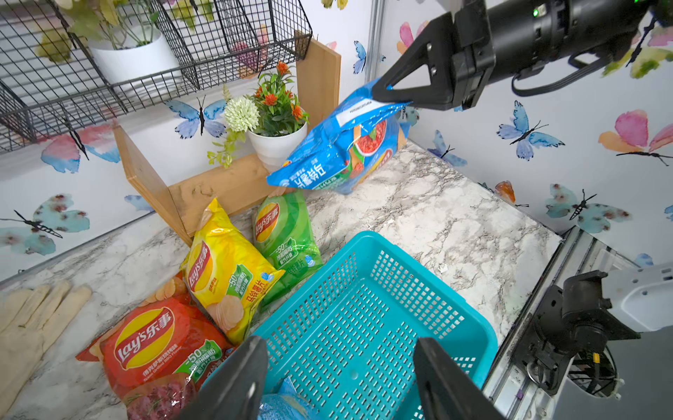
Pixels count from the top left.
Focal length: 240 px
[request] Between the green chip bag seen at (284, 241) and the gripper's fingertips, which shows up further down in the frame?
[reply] The gripper's fingertips
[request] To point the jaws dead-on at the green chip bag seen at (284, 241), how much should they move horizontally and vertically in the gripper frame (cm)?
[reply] 9.7cm to the left; 13.8cm down
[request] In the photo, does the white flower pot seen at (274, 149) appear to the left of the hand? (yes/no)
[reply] Yes
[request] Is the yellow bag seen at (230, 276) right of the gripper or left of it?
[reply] Left
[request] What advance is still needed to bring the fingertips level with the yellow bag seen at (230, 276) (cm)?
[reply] Approximately 22.9cm
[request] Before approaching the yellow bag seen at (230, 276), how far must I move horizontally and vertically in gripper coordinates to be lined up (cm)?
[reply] 17.3cm to the left; 16.2cm down
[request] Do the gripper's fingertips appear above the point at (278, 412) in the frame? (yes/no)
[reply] Yes
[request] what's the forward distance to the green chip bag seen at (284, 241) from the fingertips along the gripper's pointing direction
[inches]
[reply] Approximately 11.3in
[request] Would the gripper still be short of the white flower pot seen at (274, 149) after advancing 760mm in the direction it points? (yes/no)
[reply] No
